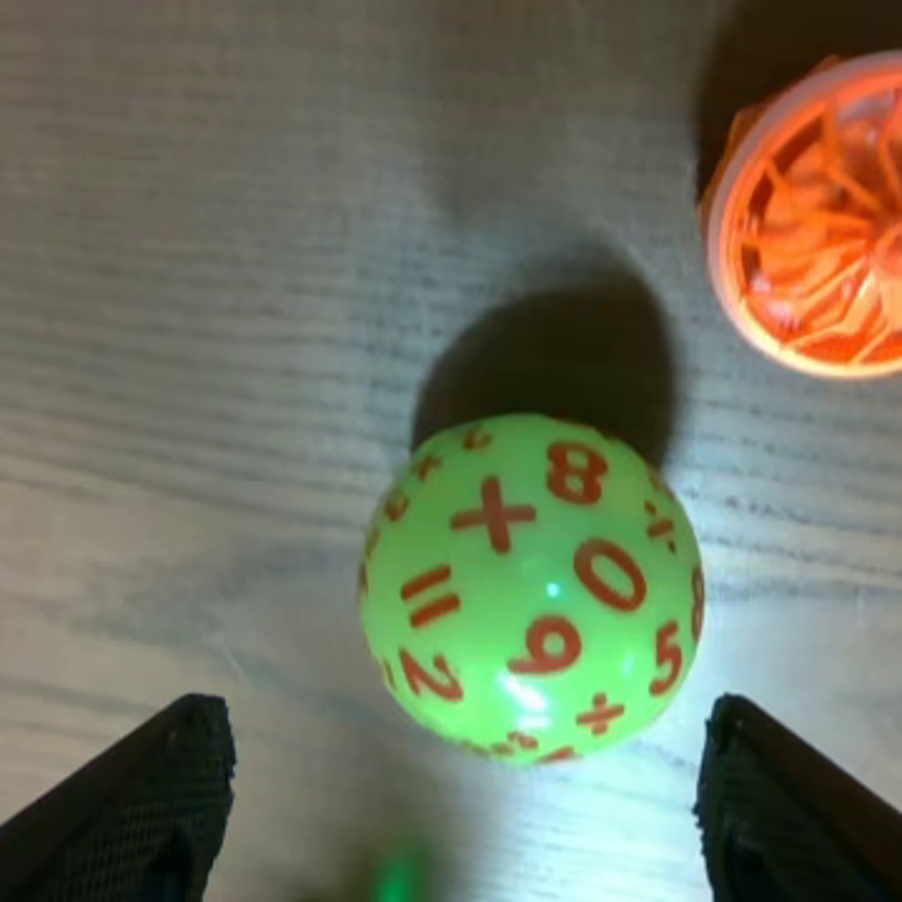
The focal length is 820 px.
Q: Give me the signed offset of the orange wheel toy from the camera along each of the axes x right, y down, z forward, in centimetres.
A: (6.7, -3.7, 12.6)
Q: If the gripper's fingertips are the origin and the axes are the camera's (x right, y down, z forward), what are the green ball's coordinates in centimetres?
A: (1.4, -1.2, 3.2)
